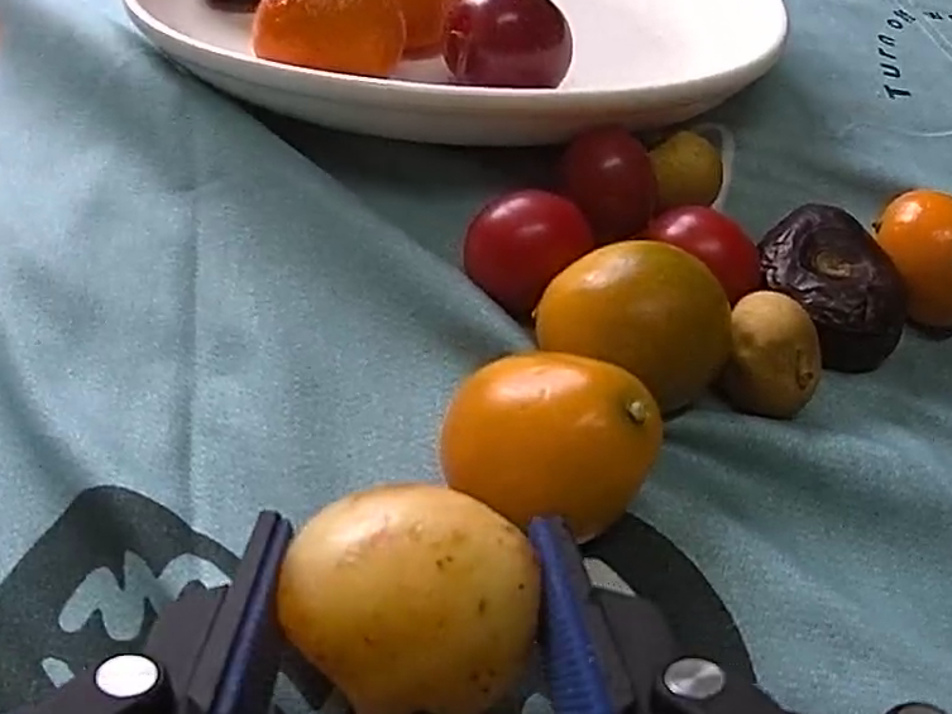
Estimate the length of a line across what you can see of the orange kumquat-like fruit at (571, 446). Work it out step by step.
True size ≈ 3.8 cm
Edges: (456, 389), (643, 482)
Size in the image = √((643 − 456)² + (482 − 389)²) = 209 px
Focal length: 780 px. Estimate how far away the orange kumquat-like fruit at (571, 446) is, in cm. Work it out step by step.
Distance = focal length × true size / size in the image = 780 × 3.8 / 209 = 14.2 cm
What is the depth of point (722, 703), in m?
0.069
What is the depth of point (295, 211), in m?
0.204
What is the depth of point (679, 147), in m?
0.210
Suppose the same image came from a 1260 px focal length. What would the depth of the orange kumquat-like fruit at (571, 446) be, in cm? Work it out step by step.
Distance = focal length × true size / size in the image = 1260 × 3.8 / 209 = 22.9 cm
